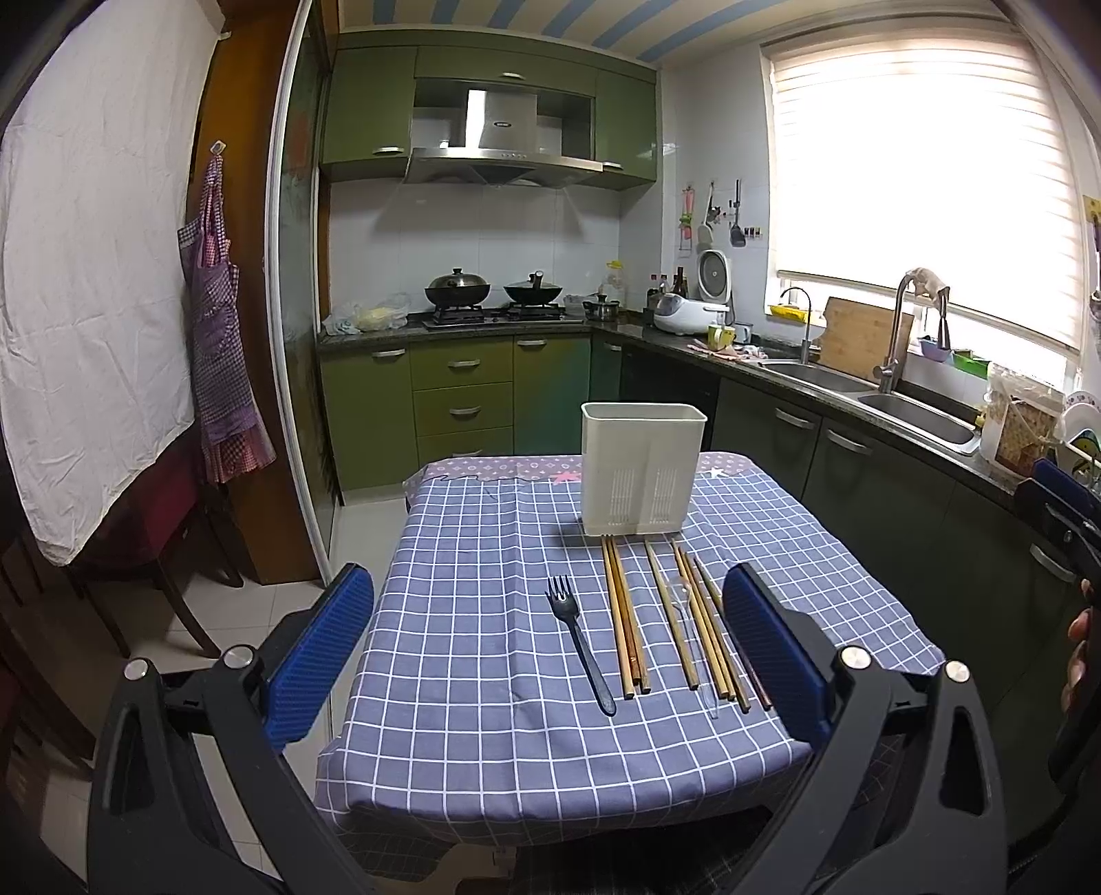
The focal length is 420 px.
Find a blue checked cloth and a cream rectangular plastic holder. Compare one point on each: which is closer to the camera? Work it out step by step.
Blue checked cloth: pixel (475, 732), depth: about 27.0 cm
Cream rectangular plastic holder: pixel (640, 451), depth: about 47.8 cm
Comparison: 27.0 < 47.8
Closer: blue checked cloth
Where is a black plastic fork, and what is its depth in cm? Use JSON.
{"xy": [563, 604], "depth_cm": 41.1}
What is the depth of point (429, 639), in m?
0.359
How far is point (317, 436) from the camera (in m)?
1.577
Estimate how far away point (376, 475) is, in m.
1.898
